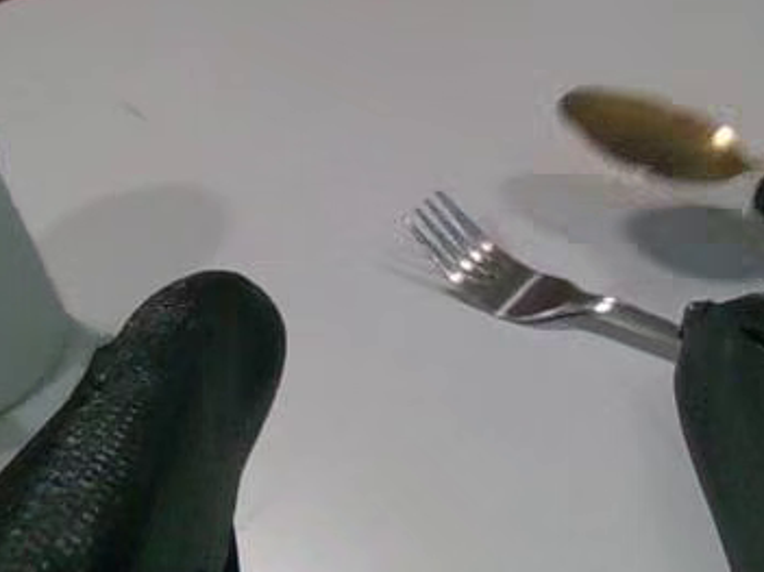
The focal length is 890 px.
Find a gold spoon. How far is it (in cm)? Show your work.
Location: (647, 133)
Endpoints: (658, 172), (679, 108)
Span in the image = √((679 - 658)² + (172 - 108)²) = 67 px
Physical span ≈ 2.1 cm
Depth = focal length × physical span / span in the image = 890 × 2.1 / 67 = 27.9 cm
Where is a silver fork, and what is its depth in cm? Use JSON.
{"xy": [488, 277], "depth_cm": 30.7}
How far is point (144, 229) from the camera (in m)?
0.369
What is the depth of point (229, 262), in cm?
34.0
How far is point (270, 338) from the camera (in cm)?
10.0
